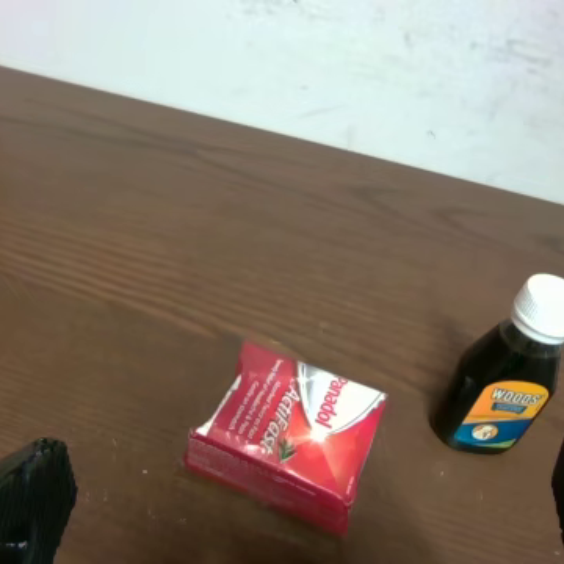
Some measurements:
[request] If the image were flipped top to bottom before planning, on which side, left or right, would the small dark bottle seen at (509, 376) appear?
A) left
B) right
[reply] B) right
[request] Moving the small dark bottle seen at (509, 376) the greatest distance sideways to touch a side border, which border, left or right, would it touch?
A) left
B) right
[reply] A) left
